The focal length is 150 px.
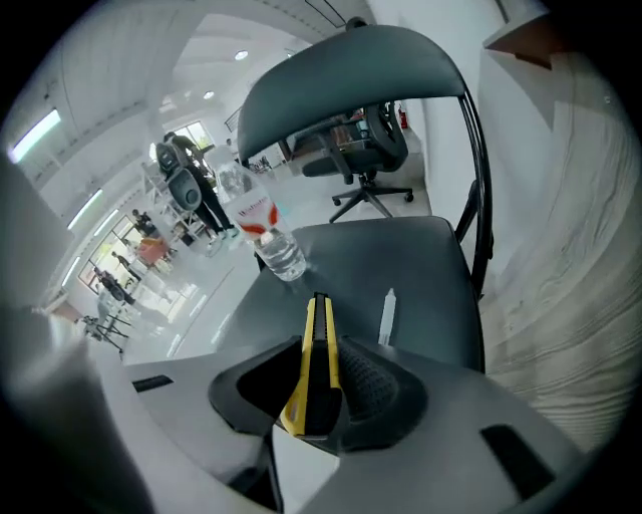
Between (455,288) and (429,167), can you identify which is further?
(429,167)

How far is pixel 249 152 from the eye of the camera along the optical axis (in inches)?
10.57

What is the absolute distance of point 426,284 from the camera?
183 mm

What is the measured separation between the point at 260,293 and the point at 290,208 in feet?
4.904

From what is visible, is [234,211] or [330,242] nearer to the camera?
[234,211]

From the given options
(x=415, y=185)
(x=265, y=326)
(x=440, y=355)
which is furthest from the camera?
(x=415, y=185)

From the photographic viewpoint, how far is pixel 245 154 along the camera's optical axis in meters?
0.271

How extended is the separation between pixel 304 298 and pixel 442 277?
0.209m

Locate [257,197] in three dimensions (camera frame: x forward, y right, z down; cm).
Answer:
(17.0, -7.9, -7.9)

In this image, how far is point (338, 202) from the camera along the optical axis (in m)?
1.252

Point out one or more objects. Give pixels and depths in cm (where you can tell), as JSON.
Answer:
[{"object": "thin white tube", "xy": [386, 315], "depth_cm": 17.4}, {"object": "clear water bottle", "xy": [269, 234]}, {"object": "office chair", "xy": [366, 161], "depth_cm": 65.6}]

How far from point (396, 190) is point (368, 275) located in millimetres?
1034

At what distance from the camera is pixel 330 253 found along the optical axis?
292mm

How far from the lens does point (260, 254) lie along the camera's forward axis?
219 millimetres

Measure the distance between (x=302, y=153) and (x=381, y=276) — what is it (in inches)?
151.16

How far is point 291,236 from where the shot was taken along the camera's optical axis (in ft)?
0.767

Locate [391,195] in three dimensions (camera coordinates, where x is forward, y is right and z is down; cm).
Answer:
(106.5, 54.4, -51.8)

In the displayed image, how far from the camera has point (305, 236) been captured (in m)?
0.369
